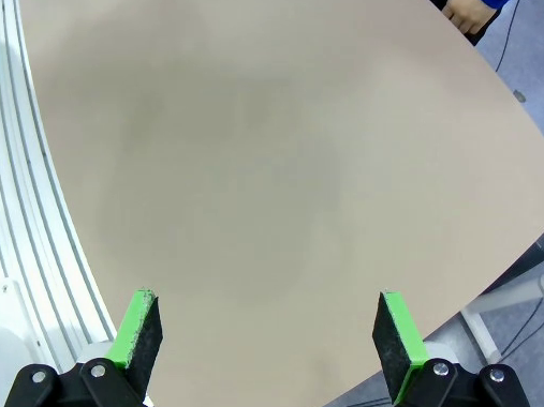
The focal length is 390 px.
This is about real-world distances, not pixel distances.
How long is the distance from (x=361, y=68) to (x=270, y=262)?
27.2 centimetres

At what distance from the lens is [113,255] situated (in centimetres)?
35.8

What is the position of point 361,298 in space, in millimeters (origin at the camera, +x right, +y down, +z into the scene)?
(87, 92, 367)

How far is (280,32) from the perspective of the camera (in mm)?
477

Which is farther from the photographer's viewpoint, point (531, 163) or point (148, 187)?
point (531, 163)

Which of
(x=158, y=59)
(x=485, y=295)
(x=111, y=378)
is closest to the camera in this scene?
(x=111, y=378)

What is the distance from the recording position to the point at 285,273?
14.52 inches

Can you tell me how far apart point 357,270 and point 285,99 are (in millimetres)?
207

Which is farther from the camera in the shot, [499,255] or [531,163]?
[531,163]

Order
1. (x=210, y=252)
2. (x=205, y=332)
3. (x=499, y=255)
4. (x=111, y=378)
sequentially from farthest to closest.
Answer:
(x=499, y=255) > (x=210, y=252) > (x=205, y=332) > (x=111, y=378)

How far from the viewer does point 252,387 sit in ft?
1.08

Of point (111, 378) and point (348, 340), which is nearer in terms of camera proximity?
point (111, 378)

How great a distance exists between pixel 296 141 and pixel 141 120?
174 mm

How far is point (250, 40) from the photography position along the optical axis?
0.47m

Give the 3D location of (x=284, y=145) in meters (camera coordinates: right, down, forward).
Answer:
(0.014, -0.062, 0.417)

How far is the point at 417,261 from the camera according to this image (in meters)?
0.39

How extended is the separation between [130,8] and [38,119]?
9.90 inches

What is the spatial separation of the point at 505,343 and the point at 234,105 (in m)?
1.38

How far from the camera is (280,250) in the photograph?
14.83 inches

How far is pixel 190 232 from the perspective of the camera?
0.37m

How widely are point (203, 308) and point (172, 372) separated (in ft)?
0.22

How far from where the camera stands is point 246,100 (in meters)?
0.43

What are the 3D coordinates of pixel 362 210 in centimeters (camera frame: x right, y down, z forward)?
(9.3, 0.7, 39.9)
